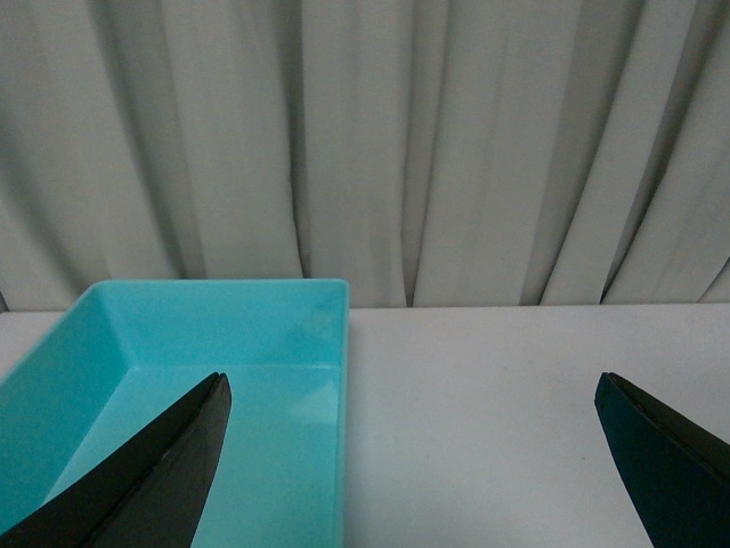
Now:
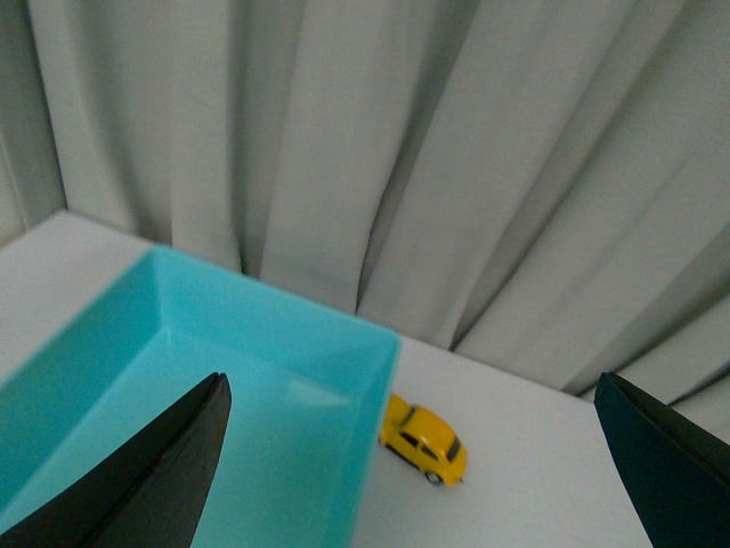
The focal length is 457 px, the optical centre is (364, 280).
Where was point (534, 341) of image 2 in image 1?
[473, 265]
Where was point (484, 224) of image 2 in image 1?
[382, 166]
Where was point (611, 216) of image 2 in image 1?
[478, 116]
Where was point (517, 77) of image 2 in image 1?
[353, 26]
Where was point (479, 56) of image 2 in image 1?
[317, 20]
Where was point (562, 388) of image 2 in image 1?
[519, 303]
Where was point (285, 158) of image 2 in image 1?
[194, 171]
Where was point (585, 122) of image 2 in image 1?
[424, 49]
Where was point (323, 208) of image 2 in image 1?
[243, 206]
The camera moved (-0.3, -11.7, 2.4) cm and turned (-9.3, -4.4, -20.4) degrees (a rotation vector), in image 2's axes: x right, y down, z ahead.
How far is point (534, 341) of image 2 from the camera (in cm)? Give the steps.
Match in image 1: (473, 265)
Lens distortion: small
Corrected for the turn = (473, 265) rotated by (9.3, 4.4, 20.4) degrees = (523, 237)
Parallax in y = 237 - 341 = -104 px
Pixels from centre = 237 - 280 = -43 px
Depth = (focal length * move down - pixels from centre * move ahead) / parallax = (457 * (-11.7) - (-43) * 2.4) / (-104) = (-5346.9 - (-103.2)) / (-104) = -5243.7 / (-104) = 50.4 cm
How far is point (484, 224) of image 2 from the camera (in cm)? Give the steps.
Match in image 1: (382, 166)
Lens distortion: small
Corrected for the turn = (382, 166) rotated by (9.3, 4.4, 20.4) degrees = (473, 104)
Parallax in y = 104 - 224 = -120 px
Pixels from centre = 104 - 280 = -176 px
Depth = (focal length * move down - pixels from centre * move ahead) / parallax = (457 * (-11.7) - (-176) * 2.4) / (-120) = (-5346.9 - (-422.4)) / (-120) = -4924.5 / (-120) = 41.0 cm
